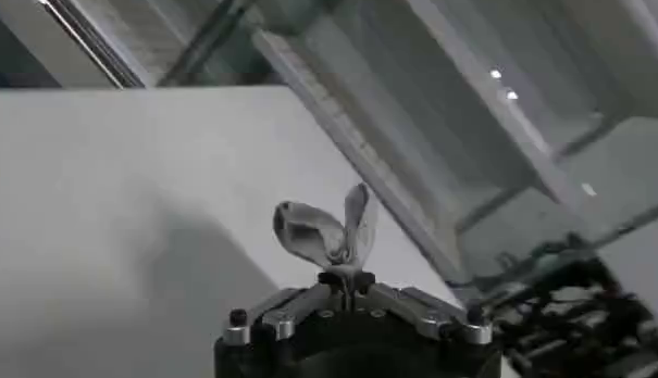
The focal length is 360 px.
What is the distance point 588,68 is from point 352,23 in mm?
784

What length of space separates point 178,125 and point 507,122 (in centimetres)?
83.1

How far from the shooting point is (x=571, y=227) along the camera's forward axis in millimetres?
920

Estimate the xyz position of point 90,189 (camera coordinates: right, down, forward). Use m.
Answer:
(-0.153, 0.000, 0.227)

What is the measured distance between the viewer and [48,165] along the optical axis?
8.46 inches

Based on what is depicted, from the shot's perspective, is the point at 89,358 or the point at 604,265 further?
the point at 604,265

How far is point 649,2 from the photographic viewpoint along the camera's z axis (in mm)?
798

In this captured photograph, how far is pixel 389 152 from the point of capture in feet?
4.109

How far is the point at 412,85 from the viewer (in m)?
1.258

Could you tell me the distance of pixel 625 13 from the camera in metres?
0.849

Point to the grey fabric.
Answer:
(329, 235)

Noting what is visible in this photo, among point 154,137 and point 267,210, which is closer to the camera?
point 154,137

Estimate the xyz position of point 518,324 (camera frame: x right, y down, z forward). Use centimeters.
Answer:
(57.9, 41.4, 109.7)

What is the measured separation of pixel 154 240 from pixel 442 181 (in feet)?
4.036

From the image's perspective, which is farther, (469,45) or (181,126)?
(469,45)

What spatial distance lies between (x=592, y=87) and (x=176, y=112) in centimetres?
133.9

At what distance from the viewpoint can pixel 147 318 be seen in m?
0.207

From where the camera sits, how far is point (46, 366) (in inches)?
6.29
